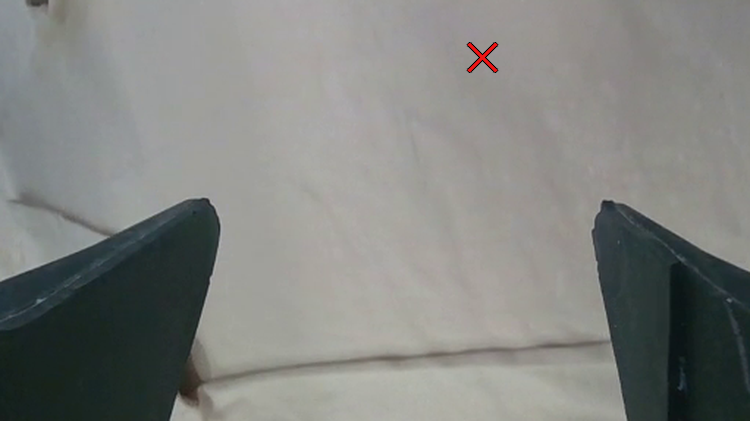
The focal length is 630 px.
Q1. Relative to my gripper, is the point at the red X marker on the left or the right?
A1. Right.

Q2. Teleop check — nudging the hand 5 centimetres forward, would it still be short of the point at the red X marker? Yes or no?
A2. Yes.

